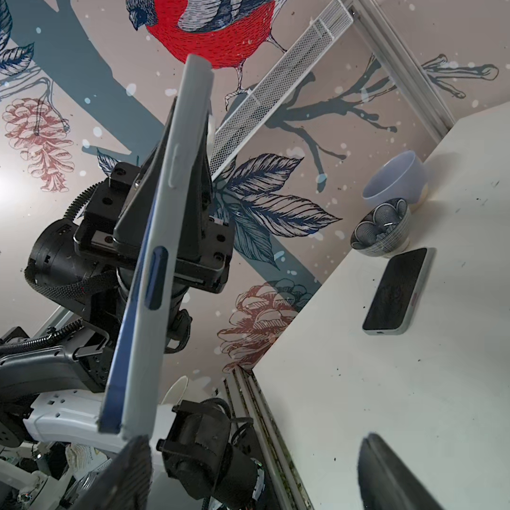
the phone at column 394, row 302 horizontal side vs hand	right
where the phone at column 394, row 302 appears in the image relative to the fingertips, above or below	above
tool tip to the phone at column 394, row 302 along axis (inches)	13.2
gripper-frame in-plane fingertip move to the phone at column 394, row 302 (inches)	right 8.3 / down 6.6
